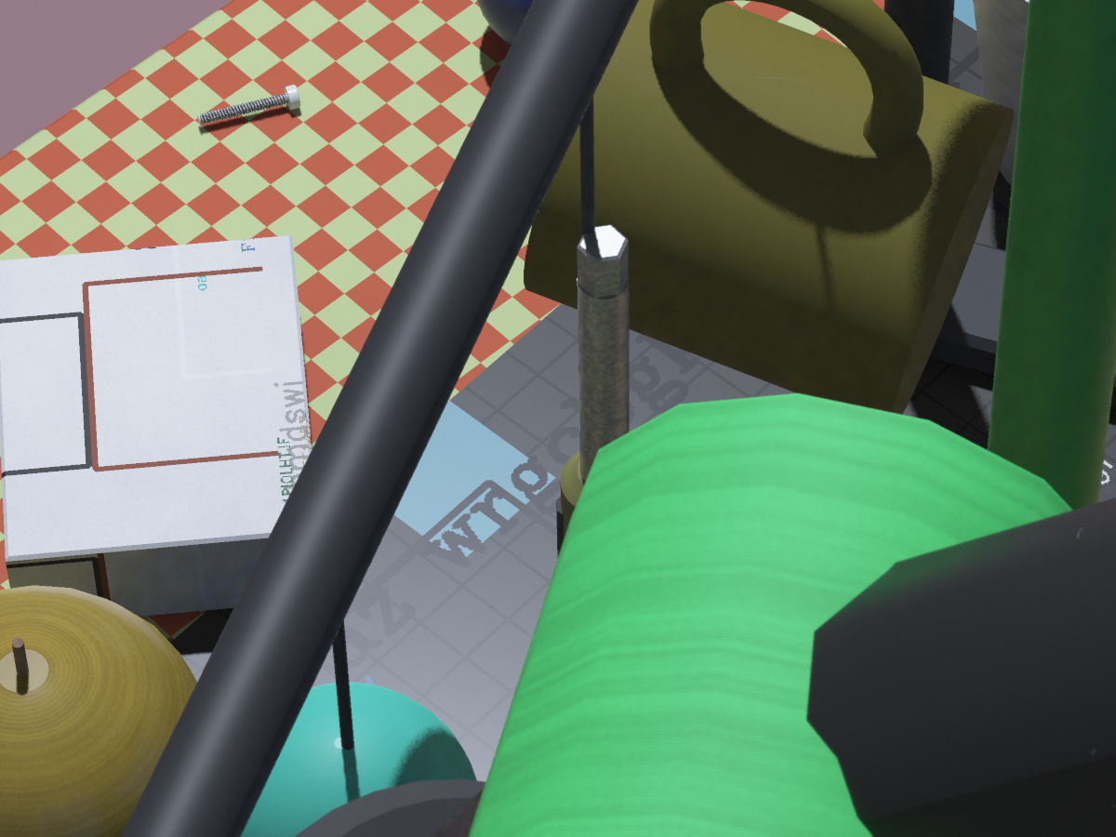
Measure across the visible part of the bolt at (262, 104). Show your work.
Physical span ≈ 2.5 cm
Edges: (198, 120), (299, 95)
Apparent span = sqrt((299 - 198)^2 + (120 - 95)^2) = 104 px
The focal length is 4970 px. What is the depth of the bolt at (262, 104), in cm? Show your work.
Distance = focal length * physical span / apparent span = 4970 * 2.5 / 104 = 119.5 cm
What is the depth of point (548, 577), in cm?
111.8
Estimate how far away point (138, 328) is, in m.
1.129
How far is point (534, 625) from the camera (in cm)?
111.1
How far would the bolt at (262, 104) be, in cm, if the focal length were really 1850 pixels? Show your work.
Distance = focal length * physical span / apparent span = 1850 * 2.5 / 104 = 44.5 cm
